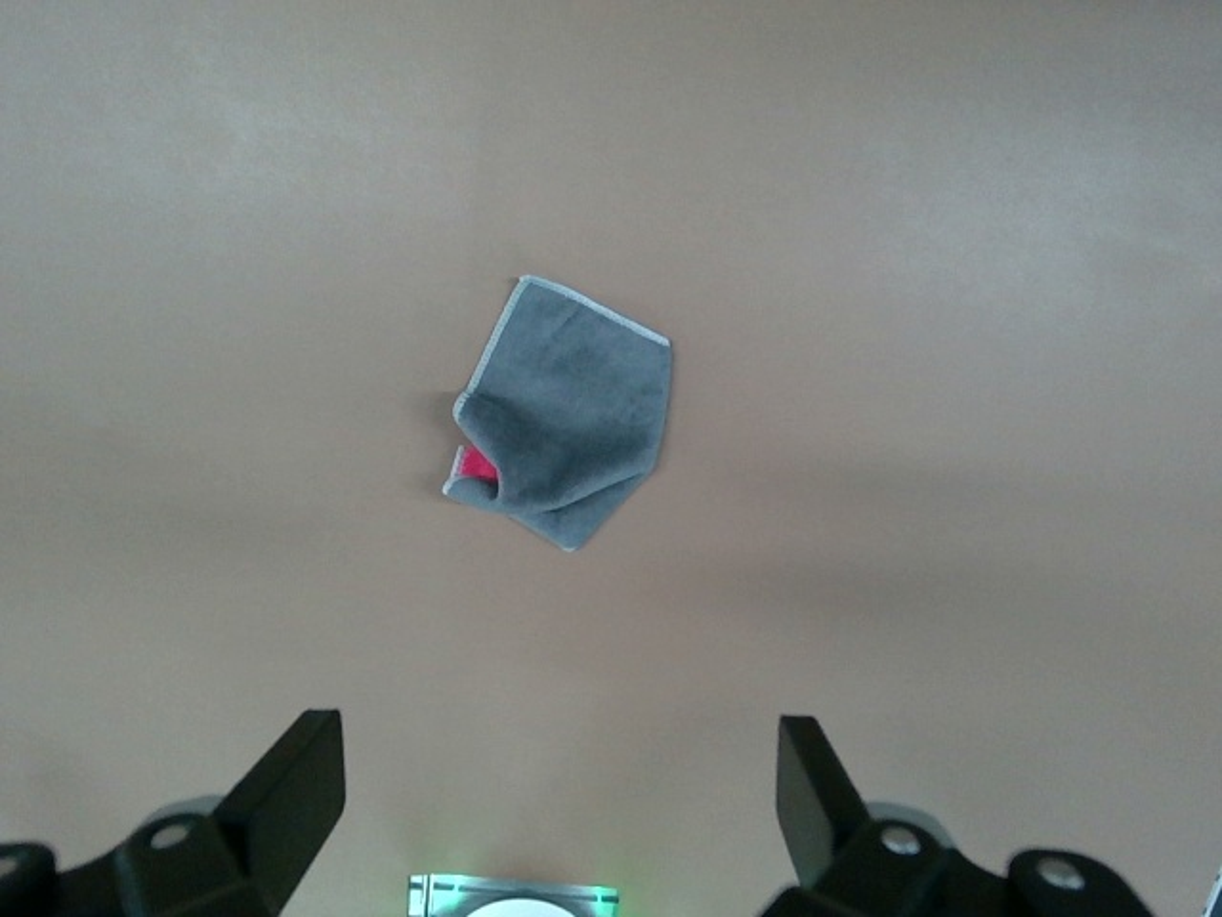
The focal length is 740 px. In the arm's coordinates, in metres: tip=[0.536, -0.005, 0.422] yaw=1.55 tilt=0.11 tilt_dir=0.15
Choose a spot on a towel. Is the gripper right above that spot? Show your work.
Towel: at (573, 413)
Spot straight below the gripper: (585, 417)
Offset right in the image ≈ -0.010 m
Offset up in the image ≈ 0.003 m
Image right, in the arm's axes = (cos(yaw), sin(yaw)) = (cos(1.55), sin(1.55)) = (0.021, 1.000)
Image up, in the arm's axes = (-sin(yaw), cos(yaw)) = (-1.000, 0.021)
Move = offset right * image right + offset up * image up = -0.010 * (0.021, 1.000) + 0.003 * (-1.000, 0.021) = (-0.003, -0.010) m
Goal = tip + move = (0.536, -0.005) + (-0.003, -0.010) = (0.533, -0.015) m
Distance to move = sqrt((-0.003)^2 + (-0.010)^2) = 0.010 m
Lined up (within 0.02 m)? 0.010 < 0.02, so yes
